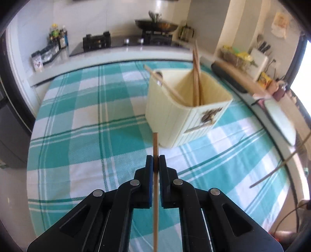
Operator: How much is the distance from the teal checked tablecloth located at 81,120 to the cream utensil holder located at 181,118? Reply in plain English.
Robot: I'd say 260 millimetres.
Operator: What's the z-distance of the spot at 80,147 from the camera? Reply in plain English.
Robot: Depth: 241 millimetres.
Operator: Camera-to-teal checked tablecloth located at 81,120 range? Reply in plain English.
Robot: It's about 287 millimetres away.
